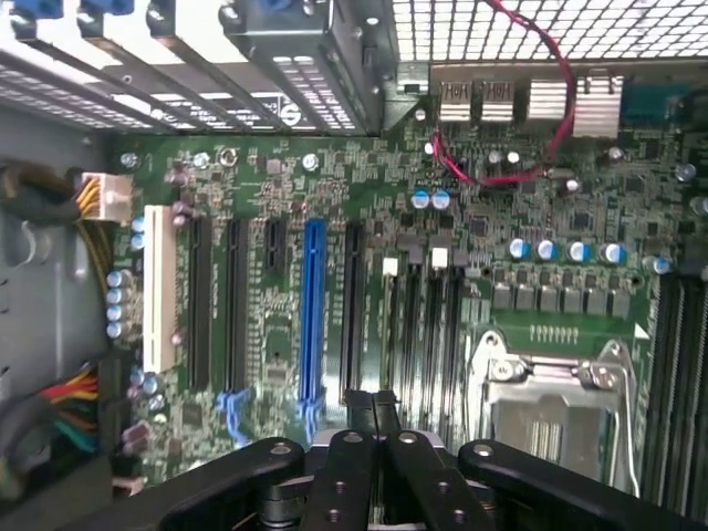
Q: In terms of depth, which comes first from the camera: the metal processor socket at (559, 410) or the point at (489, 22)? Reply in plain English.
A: The point at (489, 22).
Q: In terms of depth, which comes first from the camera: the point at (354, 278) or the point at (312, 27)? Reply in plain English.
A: The point at (312, 27).
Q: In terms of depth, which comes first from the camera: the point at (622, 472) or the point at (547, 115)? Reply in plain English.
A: The point at (547, 115).
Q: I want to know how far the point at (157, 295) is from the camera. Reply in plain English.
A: The depth is 222 mm.
